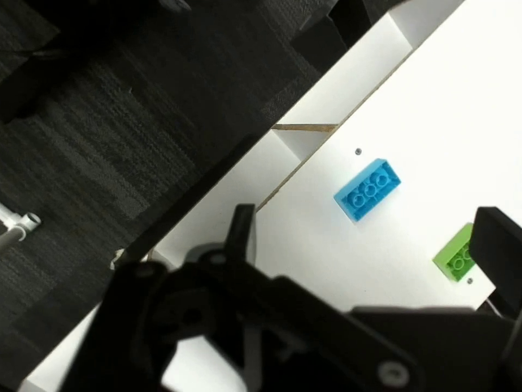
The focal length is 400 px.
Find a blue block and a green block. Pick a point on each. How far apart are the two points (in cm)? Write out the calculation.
Blue block: pixel (368, 190), depth: about 42.1 cm
Green block: pixel (454, 253), depth: about 46.1 cm
Offset in the image plane: about 12.9 cm
Depth offset = 46.1 - 42.1 = 4.0 cm
Distance = sqrt(offset in the image plane^2 + depth offset^2) = sqrt(12.9^2 + 4.0^2) = 13.5 cm
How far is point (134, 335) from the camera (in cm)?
8.4
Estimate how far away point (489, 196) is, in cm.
47.5
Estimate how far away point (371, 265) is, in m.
0.449
